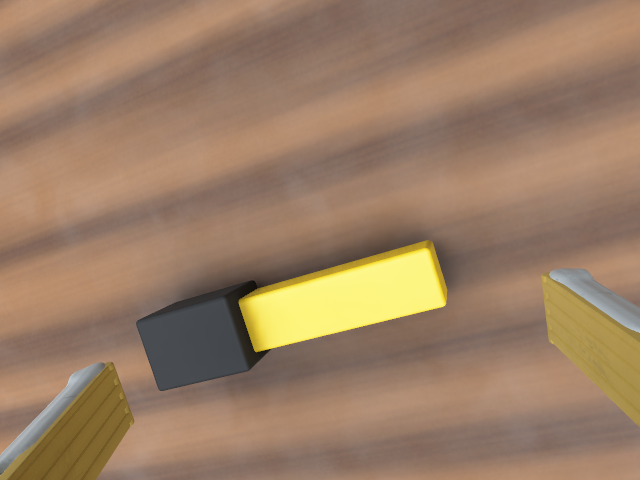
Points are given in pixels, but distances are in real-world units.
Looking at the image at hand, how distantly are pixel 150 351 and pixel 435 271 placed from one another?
13.6 centimetres

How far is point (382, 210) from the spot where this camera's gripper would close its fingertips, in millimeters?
86

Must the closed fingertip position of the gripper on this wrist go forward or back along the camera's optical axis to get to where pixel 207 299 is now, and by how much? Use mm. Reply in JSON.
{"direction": "forward", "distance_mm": 58}

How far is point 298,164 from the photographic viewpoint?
24.1 centimetres

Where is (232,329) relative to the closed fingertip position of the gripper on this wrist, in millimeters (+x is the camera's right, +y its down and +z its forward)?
(-42, 3, 53)

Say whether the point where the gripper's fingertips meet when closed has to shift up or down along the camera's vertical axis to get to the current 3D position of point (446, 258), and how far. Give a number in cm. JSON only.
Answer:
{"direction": "up", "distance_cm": 2.9}

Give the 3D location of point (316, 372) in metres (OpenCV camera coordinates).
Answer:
(-0.002, 0.067, 0.253)

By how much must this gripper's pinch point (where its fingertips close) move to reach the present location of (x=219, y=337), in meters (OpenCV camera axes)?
(-0.048, 0.007, 0.055)

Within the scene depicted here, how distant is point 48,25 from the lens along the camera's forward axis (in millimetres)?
266

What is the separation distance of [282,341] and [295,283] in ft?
0.090

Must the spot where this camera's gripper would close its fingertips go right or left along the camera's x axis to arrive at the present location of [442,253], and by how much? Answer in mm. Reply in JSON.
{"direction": "right", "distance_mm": 53}

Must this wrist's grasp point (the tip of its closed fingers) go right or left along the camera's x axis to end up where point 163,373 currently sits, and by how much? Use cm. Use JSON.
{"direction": "left", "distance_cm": 7.6}

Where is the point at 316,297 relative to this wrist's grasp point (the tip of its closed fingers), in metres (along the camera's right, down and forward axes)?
(-0.004, -0.012, 0.051)

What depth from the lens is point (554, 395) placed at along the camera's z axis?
0.734 feet

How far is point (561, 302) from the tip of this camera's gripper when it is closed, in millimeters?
74

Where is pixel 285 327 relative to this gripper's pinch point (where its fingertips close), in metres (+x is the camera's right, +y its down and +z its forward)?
(-0.018, 0.002, 0.057)

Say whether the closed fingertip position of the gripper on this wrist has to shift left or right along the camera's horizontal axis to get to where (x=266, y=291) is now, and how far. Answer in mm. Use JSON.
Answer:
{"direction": "left", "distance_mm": 27}

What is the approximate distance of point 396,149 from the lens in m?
0.227

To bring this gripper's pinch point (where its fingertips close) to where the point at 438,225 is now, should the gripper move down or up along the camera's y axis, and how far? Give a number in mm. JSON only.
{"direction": "up", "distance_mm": 44}

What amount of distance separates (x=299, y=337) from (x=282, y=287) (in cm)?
2.4
